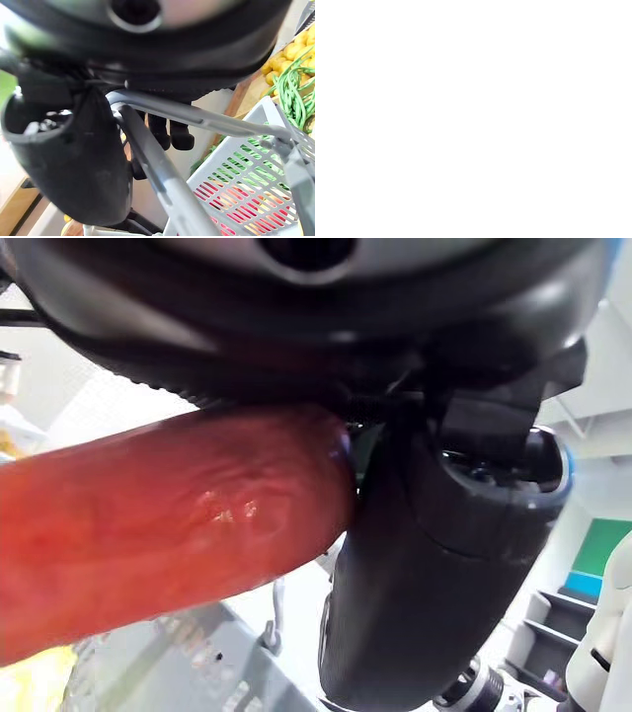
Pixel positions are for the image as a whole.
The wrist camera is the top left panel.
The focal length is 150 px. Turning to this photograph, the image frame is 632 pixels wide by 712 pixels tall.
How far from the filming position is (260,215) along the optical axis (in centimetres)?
25.0

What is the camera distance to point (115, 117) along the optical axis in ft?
0.246

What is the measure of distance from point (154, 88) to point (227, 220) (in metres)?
0.314

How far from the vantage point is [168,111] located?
0.083 m

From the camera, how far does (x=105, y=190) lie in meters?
0.063

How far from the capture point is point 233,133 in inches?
3.68

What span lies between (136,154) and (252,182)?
24.6cm

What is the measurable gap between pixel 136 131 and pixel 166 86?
0.027 meters

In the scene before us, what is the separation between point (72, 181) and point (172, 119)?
5.7 centimetres

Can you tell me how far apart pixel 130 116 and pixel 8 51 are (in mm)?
49

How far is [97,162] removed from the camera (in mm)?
56

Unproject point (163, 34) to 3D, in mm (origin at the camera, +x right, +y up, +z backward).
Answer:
(1, 24, -42)

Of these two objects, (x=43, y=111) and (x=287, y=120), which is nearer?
(x=43, y=111)

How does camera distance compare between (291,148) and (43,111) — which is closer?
(43,111)

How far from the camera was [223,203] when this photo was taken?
0.872 ft

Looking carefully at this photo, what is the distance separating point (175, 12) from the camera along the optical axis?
38 mm

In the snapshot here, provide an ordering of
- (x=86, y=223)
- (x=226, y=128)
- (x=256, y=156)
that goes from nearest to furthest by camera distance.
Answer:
(x=86, y=223), (x=226, y=128), (x=256, y=156)

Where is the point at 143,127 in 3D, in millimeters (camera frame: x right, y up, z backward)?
(-9, -4, -76)

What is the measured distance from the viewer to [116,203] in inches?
2.74

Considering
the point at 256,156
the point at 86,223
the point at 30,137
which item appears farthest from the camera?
the point at 256,156

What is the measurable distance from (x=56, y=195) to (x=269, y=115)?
0.225 metres

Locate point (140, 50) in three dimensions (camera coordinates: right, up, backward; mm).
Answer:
(-6, 21, -45)
